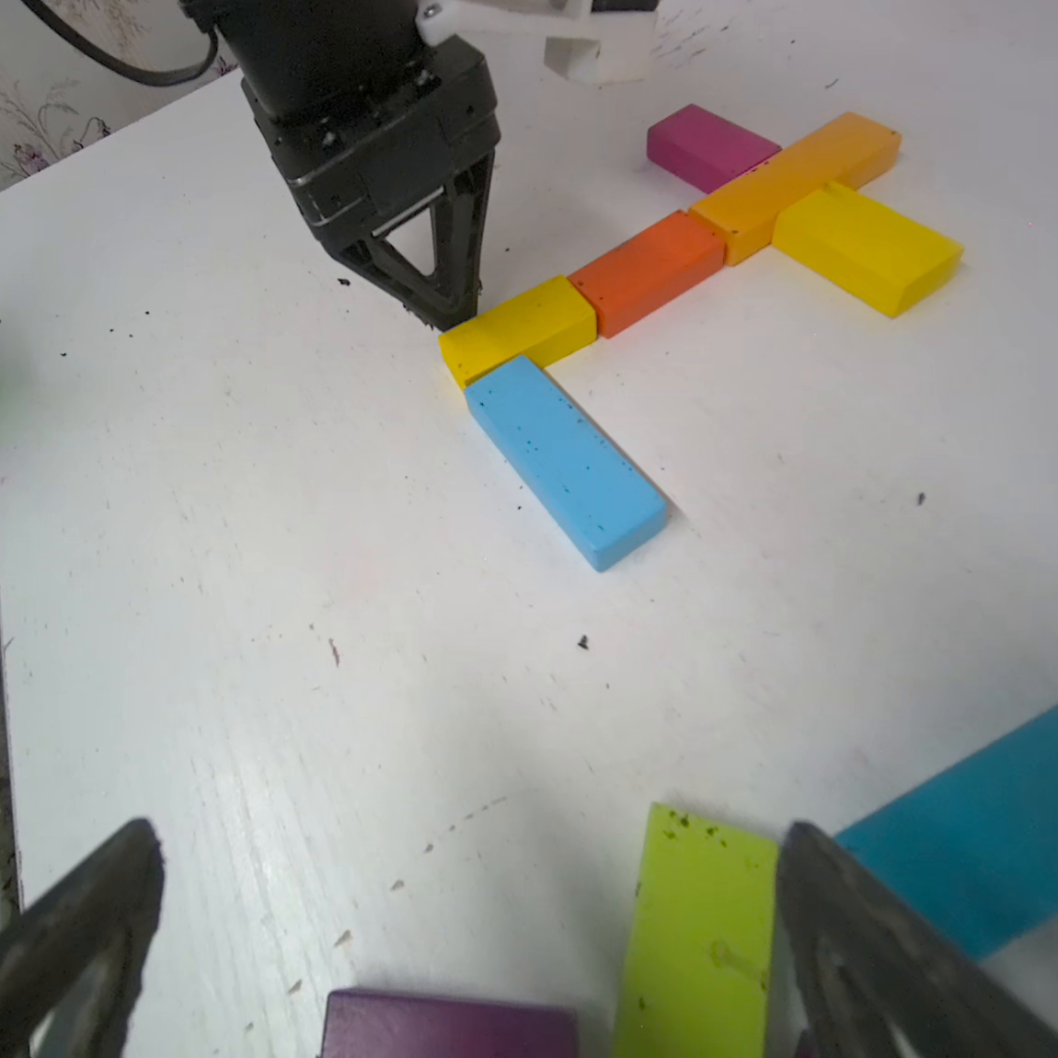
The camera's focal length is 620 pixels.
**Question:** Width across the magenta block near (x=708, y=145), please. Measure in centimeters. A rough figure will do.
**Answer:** 3 cm

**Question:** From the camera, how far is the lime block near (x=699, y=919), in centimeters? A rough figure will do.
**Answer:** Roughly 14 cm from the viewpoint.

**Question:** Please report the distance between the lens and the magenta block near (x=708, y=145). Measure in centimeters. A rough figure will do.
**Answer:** 29 cm.

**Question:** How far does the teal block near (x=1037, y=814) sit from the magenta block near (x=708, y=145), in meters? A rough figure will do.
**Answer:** Best guess: 0.27 m.

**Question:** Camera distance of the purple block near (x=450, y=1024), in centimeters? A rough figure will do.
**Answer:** That's 14 cm.

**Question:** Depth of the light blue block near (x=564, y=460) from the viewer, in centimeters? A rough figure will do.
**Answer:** 22 cm, roughly.

